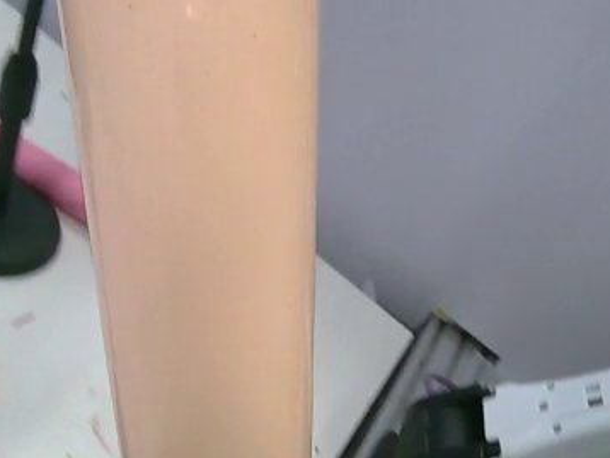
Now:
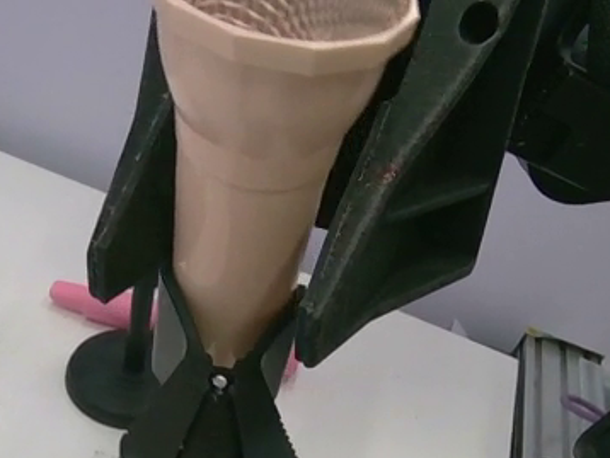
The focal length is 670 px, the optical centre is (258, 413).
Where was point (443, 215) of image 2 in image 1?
moved
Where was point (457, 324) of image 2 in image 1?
[369, 284]
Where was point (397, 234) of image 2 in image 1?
moved
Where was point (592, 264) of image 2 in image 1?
[510, 259]
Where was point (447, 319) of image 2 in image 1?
[360, 276]
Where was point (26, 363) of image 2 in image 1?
out of view
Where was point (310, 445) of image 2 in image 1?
hidden
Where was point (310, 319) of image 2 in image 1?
moved
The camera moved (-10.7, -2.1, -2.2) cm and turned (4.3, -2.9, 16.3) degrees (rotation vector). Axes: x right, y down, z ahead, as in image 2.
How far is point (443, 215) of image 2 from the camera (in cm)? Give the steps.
Match in image 1: it moved, so can't triangulate
Depth by eye ≈ 17.4 cm
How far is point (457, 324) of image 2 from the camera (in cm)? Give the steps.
Match in image 1: (369, 284)
Lens distortion: small
With the camera's turn undone = (369, 284) rotated by (-4.3, 2.9, -16.3) degrees = (368, 304)
Disparity in x = 368 - 457 = -89 px
Pixels from centre = 368 - 258 = 110 px
Depth = (focal length · move right - pixels from centre · move ahead) / disparity = (670 · (-10.7) - 110 · (-2.2)) / (-89) = (-7169 - (-242)) / (-89) = -6927 / (-89) = 77.8 cm
